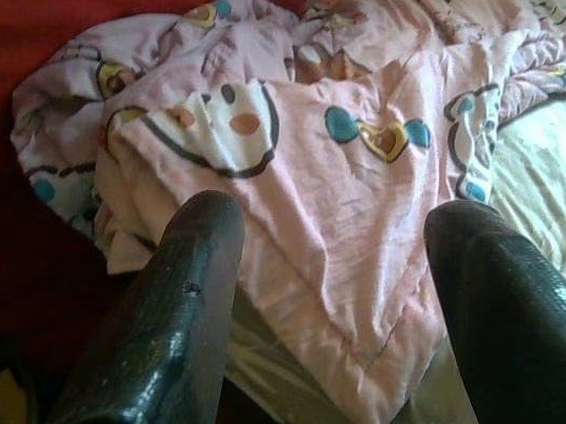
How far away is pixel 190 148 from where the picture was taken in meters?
0.442

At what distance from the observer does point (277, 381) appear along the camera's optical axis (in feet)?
1.737

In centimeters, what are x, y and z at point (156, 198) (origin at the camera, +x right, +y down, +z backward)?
(-12.9, -1.5, -44.5)

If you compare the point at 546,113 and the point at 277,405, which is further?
the point at 546,113

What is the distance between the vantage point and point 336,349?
0.426 metres

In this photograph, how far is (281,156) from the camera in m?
0.475

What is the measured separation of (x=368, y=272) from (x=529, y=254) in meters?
0.379

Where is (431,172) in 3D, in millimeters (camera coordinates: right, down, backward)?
(181, -49, -521)

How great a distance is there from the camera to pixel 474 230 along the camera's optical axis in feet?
0.269

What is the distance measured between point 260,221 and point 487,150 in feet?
1.102

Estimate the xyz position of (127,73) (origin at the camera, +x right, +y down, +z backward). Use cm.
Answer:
(-18.8, -16.8, -52.3)

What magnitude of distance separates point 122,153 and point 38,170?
0.406ft

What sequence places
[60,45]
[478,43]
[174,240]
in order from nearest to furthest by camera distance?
[174,240], [60,45], [478,43]

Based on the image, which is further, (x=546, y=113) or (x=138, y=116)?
(x=546, y=113)

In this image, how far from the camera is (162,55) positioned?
553mm

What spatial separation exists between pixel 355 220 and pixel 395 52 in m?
0.391

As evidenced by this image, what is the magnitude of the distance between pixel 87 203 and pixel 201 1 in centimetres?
36.3

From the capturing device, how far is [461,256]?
0.276 ft

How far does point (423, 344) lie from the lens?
0.410 metres

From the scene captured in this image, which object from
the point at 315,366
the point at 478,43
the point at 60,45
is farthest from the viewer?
the point at 478,43

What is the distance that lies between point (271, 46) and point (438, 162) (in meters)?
0.311

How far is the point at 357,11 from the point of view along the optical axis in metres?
0.815

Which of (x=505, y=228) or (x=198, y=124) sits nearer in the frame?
(x=505, y=228)
